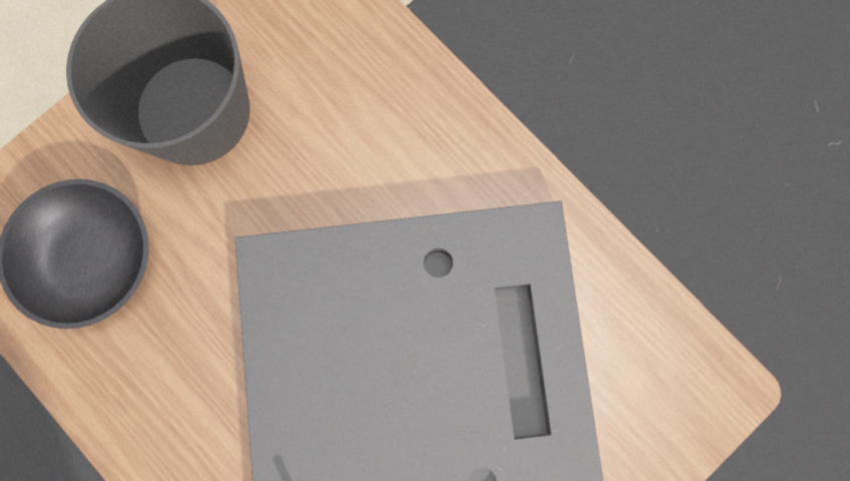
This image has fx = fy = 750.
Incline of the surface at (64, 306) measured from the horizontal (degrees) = 42
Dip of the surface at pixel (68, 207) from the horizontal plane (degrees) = 42
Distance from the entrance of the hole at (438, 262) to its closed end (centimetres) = 1.6
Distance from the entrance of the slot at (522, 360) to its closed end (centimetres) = 1.5
